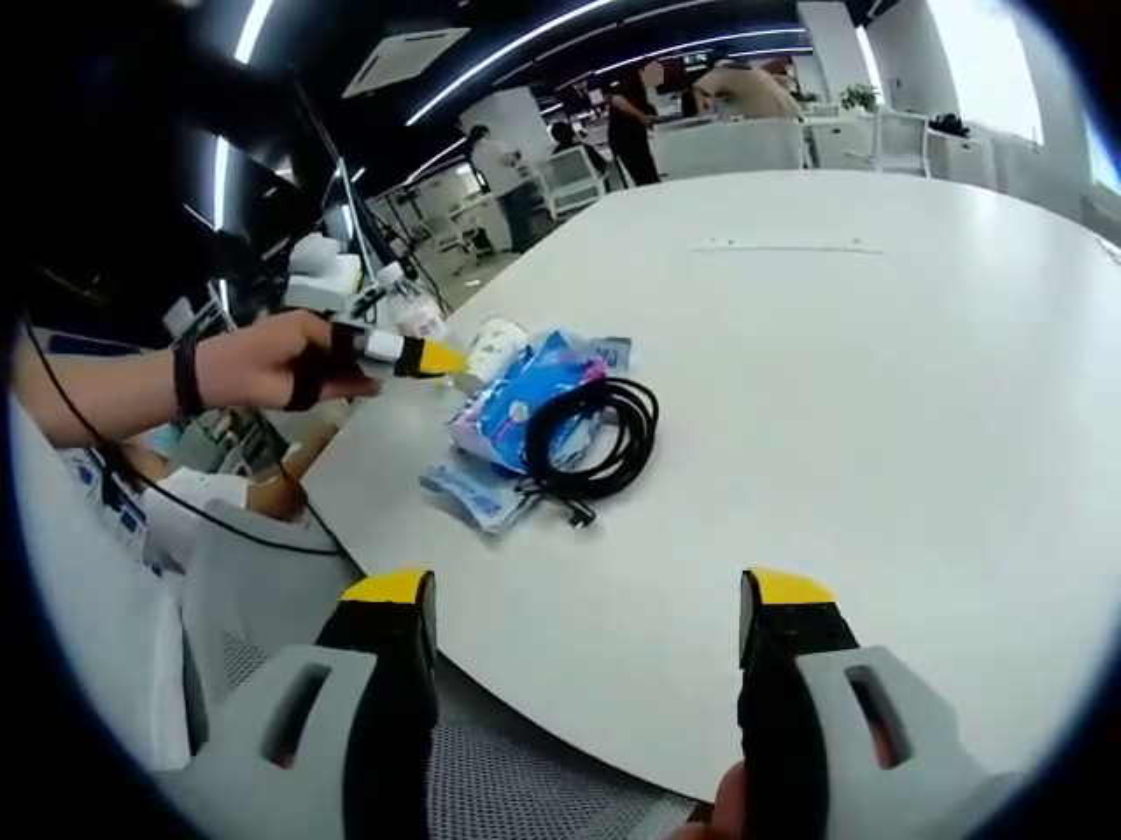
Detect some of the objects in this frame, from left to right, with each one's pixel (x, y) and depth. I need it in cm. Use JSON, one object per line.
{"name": "white office chair", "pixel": [444, 231], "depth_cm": 430.8}
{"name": "white paper roll", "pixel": [500, 340], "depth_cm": 38.8}
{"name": "white office chair", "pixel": [568, 181], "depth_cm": 268.4}
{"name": "black coiled cable", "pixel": [636, 408], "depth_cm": 29.1}
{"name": "gray mesh chair", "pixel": [706, 147], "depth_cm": 91.5}

